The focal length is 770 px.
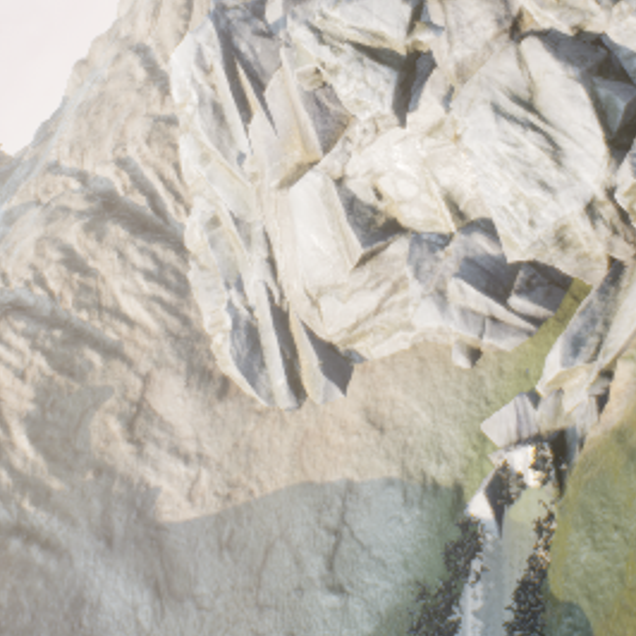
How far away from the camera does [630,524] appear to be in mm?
16637

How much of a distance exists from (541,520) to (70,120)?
49409mm

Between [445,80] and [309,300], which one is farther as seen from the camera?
[309,300]

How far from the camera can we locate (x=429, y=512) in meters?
23.3

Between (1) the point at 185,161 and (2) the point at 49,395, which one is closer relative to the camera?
(1) the point at 185,161

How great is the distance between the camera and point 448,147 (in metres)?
24.2

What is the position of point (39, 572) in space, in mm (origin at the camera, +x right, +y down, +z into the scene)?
(-11444, 9947, 33816)

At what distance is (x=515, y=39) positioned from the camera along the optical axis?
21.7 m

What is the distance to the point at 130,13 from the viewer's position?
62.1m

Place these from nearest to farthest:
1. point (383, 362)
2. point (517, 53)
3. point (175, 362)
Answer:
point (517, 53) → point (383, 362) → point (175, 362)

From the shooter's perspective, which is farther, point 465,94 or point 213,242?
point 213,242

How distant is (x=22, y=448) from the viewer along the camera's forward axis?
125 ft

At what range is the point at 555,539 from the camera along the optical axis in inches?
737

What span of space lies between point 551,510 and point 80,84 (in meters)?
62.0

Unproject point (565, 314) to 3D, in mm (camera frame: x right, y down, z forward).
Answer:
(6909, -303, 22020)

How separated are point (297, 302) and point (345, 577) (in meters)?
9.81

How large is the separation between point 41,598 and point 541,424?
22180 millimetres

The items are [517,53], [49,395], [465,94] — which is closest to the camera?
[517,53]

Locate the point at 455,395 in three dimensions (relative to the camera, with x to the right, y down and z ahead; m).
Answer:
(4.15, 2.10, 24.33)

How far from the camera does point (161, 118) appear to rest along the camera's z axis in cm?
4359

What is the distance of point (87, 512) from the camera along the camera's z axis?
113 feet

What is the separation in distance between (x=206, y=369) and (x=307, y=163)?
35.0 feet

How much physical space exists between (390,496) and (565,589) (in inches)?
294
